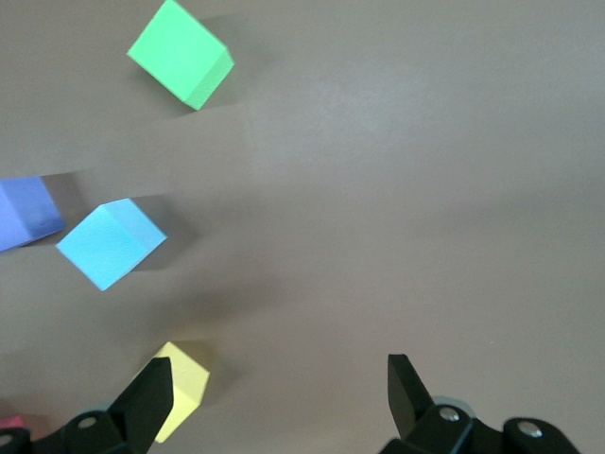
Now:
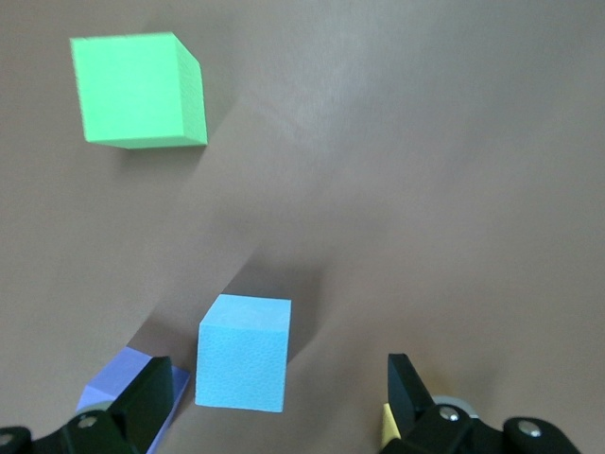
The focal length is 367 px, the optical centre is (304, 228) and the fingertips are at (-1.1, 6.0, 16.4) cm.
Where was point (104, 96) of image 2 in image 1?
[159, 40]
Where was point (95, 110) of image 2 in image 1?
[147, 41]
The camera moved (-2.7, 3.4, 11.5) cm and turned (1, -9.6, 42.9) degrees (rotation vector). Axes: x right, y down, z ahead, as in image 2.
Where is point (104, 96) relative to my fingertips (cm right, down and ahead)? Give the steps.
Same point in image 1: (159, 40)
Lens distortion: small
Corrected for the turn = (159, 40) rotated by (-1, 9.6, -42.9) degrees = (144, 177)
Disparity in y = 177 - 96 = 81 px
Pixels from centre = 177 - 228 = -51 px
Depth = (focal length * move down - pixels from centre * move ahead) / disparity = (367 * 3.4 - (-51) * 11.5) / 81 = (1247.8 - (-586.5)) / 81 = 1834.3 / 81 = 22.6 cm
Right of the camera: about -12.4 cm
Down from the camera: about -8.3 cm
From the fingertips = (right, down, depth) - fingertips = (-12.4, -8.3, 22.6) - (-1.1, 6.0, 16.4) = (-11.3, -14.3, 6.2) cm
If I closed now, would that point be between the fingertips? no
